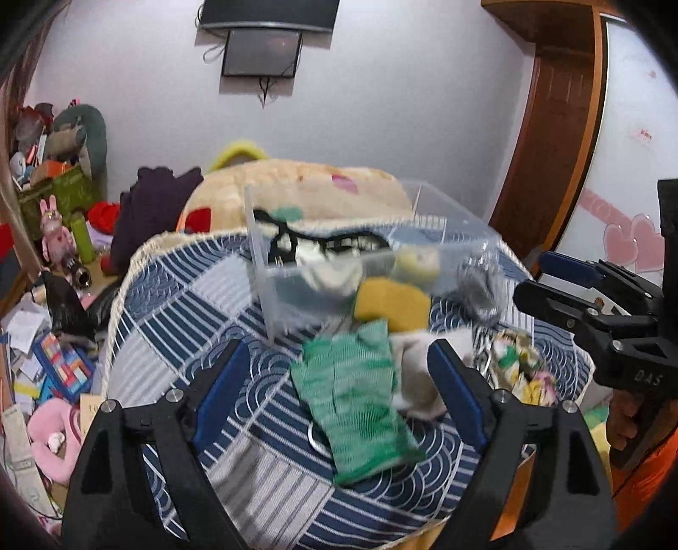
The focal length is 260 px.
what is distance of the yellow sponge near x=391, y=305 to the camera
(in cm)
About 19.0 cm
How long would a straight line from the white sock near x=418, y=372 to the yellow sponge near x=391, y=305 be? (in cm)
About 5.8 cm
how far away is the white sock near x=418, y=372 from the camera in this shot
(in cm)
About 14.8 cm
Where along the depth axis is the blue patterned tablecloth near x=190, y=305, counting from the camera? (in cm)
About 22.8 cm
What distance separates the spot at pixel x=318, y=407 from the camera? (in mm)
About 154 mm
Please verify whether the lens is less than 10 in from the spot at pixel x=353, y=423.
Yes
